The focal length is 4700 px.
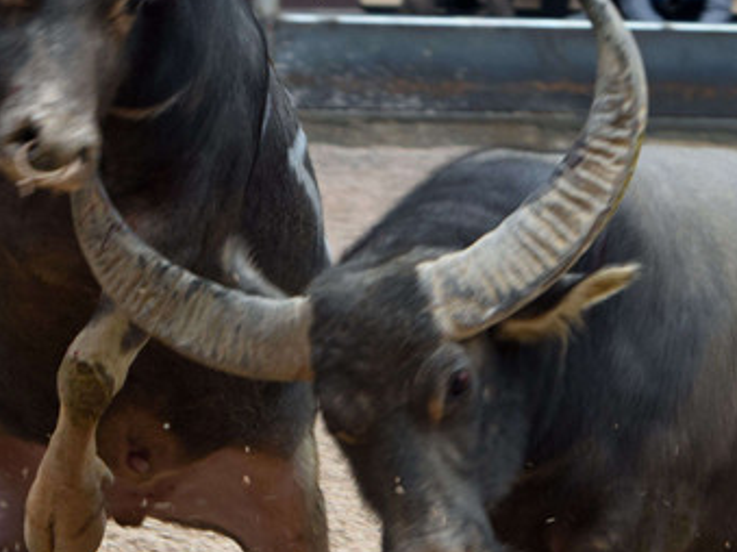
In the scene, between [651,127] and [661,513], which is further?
[651,127]

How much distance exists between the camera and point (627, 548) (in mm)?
7755

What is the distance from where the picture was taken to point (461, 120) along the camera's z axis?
18920 millimetres

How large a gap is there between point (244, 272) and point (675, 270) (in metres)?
0.89

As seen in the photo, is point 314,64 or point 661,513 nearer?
point 661,513

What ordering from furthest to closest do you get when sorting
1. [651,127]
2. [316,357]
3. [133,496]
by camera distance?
1. [651,127]
2. [133,496]
3. [316,357]

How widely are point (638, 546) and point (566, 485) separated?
16 cm

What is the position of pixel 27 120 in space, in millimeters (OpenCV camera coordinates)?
(-530, -241, 7309)

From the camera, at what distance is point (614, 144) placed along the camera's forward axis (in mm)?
7419

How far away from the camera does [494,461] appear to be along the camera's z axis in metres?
7.50

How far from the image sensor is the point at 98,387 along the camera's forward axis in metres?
8.11

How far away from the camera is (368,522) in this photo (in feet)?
39.0

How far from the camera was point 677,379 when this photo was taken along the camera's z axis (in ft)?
25.6

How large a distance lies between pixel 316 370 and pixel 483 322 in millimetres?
324

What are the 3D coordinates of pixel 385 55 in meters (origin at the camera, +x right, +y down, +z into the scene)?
(0.07, -0.89, 19.00)

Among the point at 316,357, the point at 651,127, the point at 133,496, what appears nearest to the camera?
the point at 316,357

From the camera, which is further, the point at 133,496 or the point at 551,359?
the point at 133,496

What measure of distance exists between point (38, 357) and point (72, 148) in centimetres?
148

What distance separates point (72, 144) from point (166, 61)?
0.85 metres

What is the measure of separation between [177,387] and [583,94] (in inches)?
398

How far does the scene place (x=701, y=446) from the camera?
25.8ft

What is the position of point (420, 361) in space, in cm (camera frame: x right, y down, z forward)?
(8, 13, 726)

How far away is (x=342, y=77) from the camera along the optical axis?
1899 centimetres
